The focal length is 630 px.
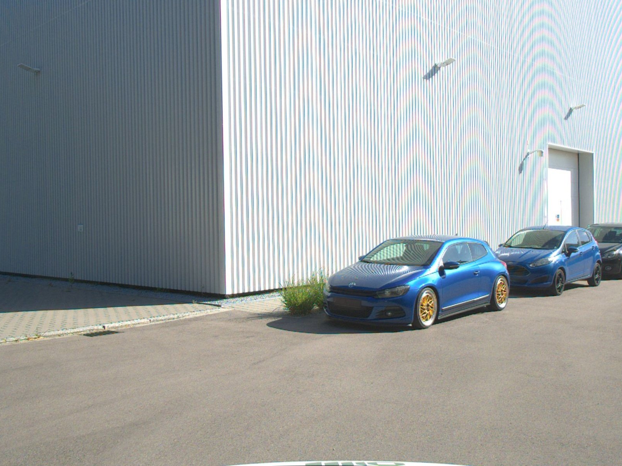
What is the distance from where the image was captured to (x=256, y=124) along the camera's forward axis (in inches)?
537

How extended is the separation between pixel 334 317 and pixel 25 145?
14.0 metres

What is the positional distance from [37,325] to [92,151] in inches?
286

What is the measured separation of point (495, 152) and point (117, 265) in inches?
513

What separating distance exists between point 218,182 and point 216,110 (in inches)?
56.3

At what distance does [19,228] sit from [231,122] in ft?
34.5

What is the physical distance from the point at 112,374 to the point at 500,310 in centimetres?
748

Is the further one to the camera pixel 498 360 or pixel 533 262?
pixel 533 262

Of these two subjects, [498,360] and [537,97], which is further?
[537,97]

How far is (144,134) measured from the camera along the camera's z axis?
1495 centimetres

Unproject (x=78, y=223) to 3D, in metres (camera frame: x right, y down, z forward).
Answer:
(-6.38, -0.26, 17.35)

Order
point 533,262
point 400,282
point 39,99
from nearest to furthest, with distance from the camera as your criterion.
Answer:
1. point 400,282
2. point 533,262
3. point 39,99

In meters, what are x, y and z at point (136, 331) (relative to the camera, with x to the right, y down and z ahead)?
(-2.74, 1.48, 9.91)

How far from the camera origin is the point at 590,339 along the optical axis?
876cm

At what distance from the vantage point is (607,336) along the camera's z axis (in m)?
9.07

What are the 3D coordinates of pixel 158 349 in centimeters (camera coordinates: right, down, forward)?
(-200, 146, 829)

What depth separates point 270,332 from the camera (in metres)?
9.48

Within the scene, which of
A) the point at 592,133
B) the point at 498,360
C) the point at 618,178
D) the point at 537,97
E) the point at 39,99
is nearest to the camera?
the point at 498,360

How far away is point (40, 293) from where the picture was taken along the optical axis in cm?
1570

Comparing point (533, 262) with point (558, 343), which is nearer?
point (558, 343)

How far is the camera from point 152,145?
14.7 meters

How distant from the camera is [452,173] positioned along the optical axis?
63.8 feet

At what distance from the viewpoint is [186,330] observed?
9.85 metres
